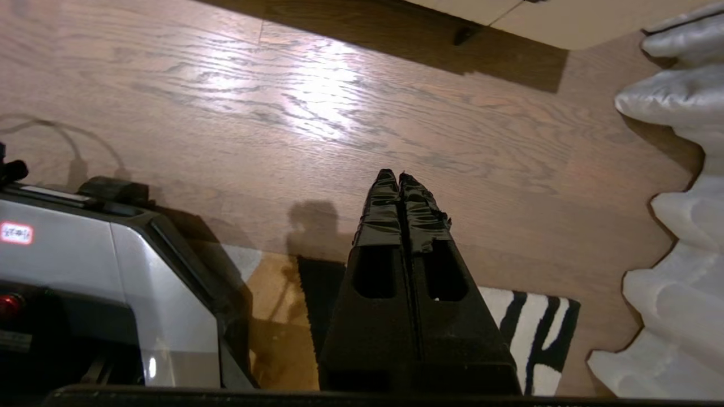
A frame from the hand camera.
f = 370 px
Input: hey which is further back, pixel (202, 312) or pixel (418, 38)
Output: pixel (418, 38)
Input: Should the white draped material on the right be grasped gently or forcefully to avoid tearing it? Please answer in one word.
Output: Gently
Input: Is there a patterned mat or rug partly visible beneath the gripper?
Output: Yes, there is.
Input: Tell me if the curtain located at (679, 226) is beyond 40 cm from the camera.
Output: yes
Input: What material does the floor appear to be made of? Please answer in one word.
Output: Wood
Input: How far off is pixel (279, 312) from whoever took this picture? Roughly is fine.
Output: 68 cm
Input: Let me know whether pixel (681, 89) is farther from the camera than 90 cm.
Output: no
